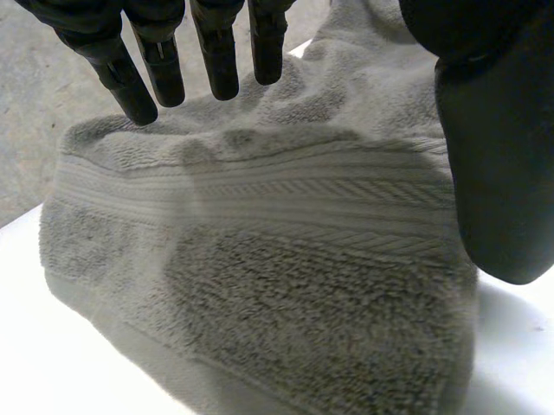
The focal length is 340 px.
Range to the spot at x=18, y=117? ~22 inches
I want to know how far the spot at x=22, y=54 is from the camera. ~21 inches
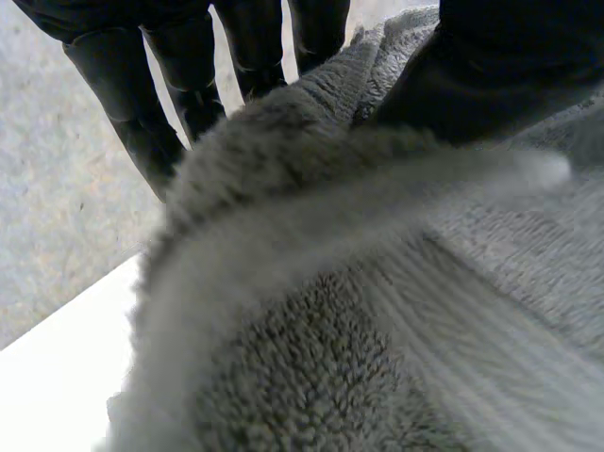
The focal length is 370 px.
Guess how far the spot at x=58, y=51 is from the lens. ~19 inches
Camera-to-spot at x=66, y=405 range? ~12 inches
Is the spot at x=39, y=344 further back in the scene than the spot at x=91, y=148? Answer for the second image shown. No
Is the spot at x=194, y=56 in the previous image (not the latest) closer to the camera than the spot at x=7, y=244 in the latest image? No
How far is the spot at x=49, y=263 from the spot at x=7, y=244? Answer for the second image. ~2 inches
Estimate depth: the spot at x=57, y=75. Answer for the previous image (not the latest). ~22 inches
